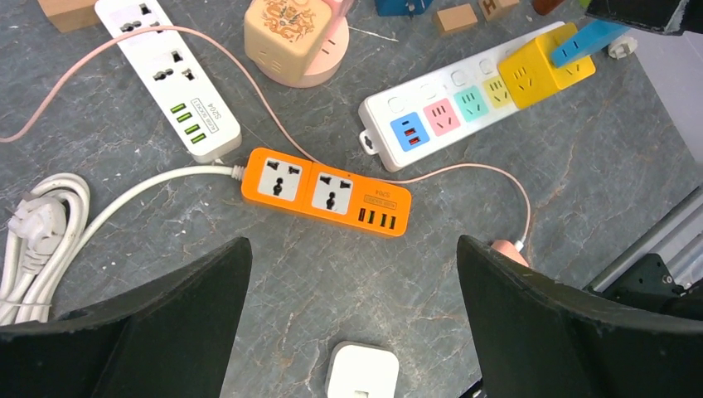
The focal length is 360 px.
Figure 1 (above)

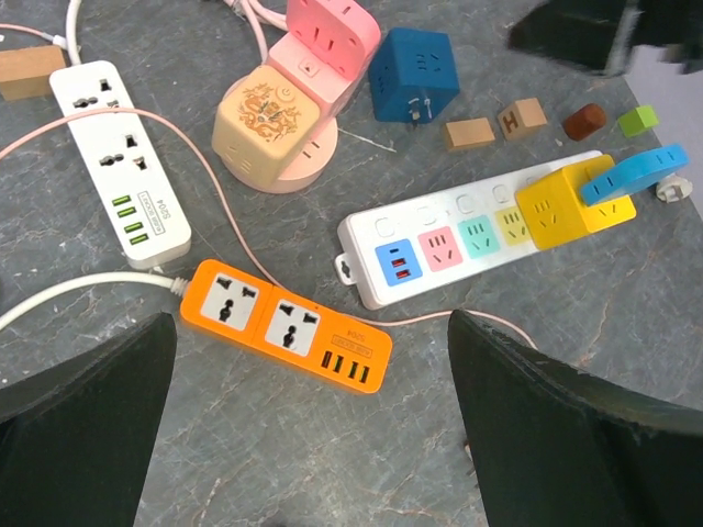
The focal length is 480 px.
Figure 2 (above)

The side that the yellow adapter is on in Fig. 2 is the right.
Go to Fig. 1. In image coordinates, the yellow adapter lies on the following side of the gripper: right.
